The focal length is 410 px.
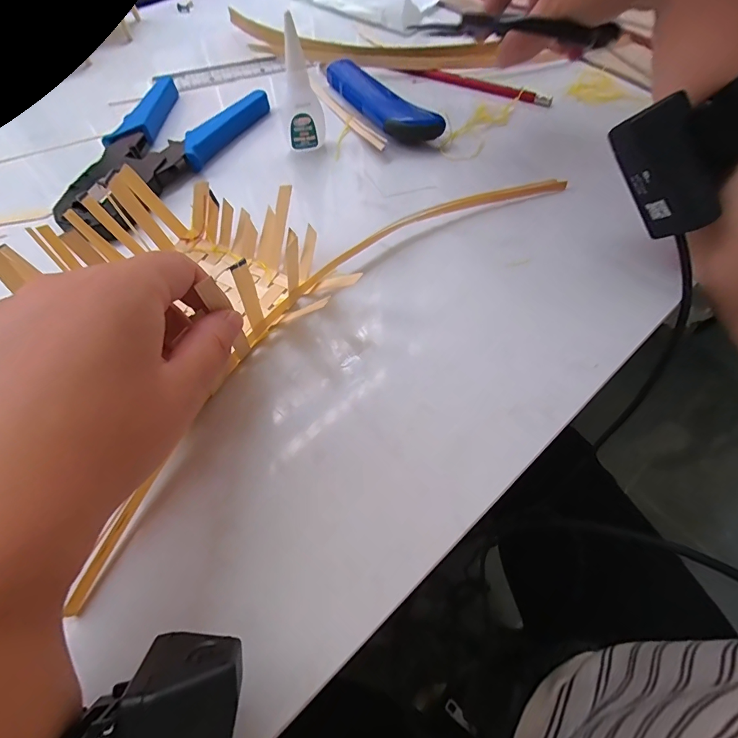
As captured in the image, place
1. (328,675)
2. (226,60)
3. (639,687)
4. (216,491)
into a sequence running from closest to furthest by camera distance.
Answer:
(328,675), (216,491), (639,687), (226,60)

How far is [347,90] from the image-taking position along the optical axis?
0.35 metres

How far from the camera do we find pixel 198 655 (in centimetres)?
12.8

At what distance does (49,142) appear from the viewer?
34.3cm

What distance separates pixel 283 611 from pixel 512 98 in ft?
1.38

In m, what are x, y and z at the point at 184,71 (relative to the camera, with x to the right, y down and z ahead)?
(-0.177, -0.285, 0.395)

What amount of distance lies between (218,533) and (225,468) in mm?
30

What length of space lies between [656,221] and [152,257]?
0.26 meters

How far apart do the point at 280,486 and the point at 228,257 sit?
15.9 centimetres

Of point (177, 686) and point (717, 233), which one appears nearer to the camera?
point (177, 686)

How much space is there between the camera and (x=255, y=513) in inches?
7.48

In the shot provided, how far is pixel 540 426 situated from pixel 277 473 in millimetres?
136

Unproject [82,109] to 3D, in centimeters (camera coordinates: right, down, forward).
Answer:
(-25.6, -23.2, 36.7)

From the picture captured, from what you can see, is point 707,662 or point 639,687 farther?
point 639,687

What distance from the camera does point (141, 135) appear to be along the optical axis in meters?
0.32

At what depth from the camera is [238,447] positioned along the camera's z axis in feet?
0.67

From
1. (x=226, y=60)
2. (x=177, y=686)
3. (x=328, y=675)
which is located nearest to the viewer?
(x=177, y=686)

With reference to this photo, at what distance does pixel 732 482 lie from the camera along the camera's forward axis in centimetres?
102.2

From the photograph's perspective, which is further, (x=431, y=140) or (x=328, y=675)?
(x=431, y=140)

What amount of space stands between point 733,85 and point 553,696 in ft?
1.58

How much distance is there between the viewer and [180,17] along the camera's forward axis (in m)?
0.46

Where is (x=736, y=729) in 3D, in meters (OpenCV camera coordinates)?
(0.193, 0.189, 0.216)

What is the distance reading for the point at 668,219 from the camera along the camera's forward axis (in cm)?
23.2
